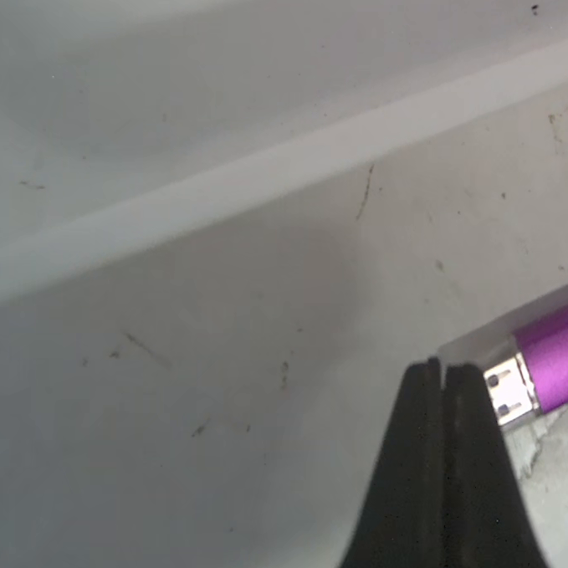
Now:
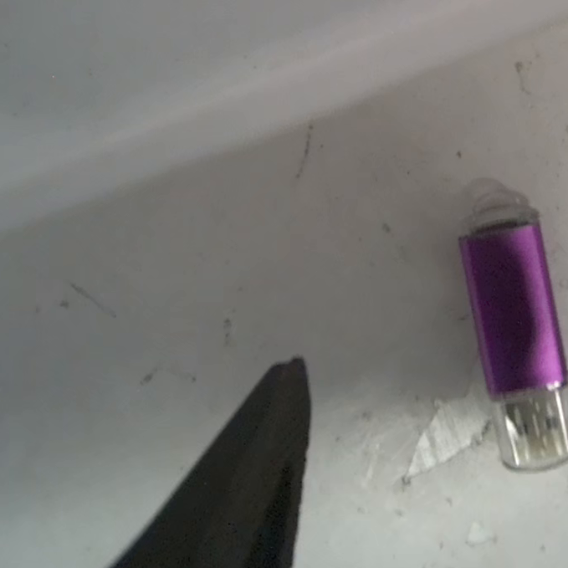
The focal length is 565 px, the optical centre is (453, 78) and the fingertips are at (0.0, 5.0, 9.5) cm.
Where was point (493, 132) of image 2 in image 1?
[531, 175]
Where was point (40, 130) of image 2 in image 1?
[111, 172]
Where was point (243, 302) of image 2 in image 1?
[302, 344]
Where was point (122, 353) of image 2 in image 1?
[175, 402]
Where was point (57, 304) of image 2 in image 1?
[107, 355]
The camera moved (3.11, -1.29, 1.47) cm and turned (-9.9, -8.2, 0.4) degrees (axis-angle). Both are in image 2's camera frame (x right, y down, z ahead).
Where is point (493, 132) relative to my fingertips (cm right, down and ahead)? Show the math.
In image 1: (531, 175)
Lens distortion: small
Without the rotation = (531, 175) rotated by (9.9, 8.2, -0.4) degrees = (614, 77)
Parallax in x = 614 - 493 = 121 px
Pixels from centre = 614 - 453 = 161 px
Depth = (focal length * move right - pixels from centre * move ahead) / parallax = (565 * 3.11 - 161 * 1.47) / 121 = (1757.15 - 236.67) / 121 = 1520.48 / 121 = 12.6 cm
Right of the camera = (x - centre x) * depth / focal length = (493 - 453) * 12.6 / 565 = 0.9 cm
Down from the camera = (y - centre y) * depth / focal length = (132 - 78) * 12.6 / 565 = 1.2 cm
Offset = (right, down, depth) - fingertips = (0.9, 1.2, 12.6) - (0.0, 5.0, 9.5) = (0.9, -3.8, 3.1) cm
Between the fingers? no
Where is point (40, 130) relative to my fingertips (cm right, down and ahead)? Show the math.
In image 1: (111, 172)
Lens distortion: small
Without the rotation = (111, 172) rotated by (9.9, 8.2, -0.4) degrees = (217, 72)
Parallax in x = 217 - 40 = 177 px
Pixels from centre = 217 - 453 = -236 px
Depth = (focal length * move right - pixels from centre * move ahead) / parallax = (565 * 3.11 - (-236) * 1.47) / 177 = (1757.15 - (-346.92)) / 177 = 2104.07 / 177 = 11.9 cm
Right of the camera = (x - centre x) * depth / focal length = (40 - 453) * 11.9 / 565 = -8.7 cm
Down from the camera = (y - centre y) * depth / focal length = (130 - 78) * 11.9 / 565 = 1.1 cm
Offset = (right, down, depth) - fingertips = (-8.7, 1.1, 11.9) - (0.0, 5.0, 9.5) = (-8.7, -3.9, 2.4) cm
Between the fingers? no
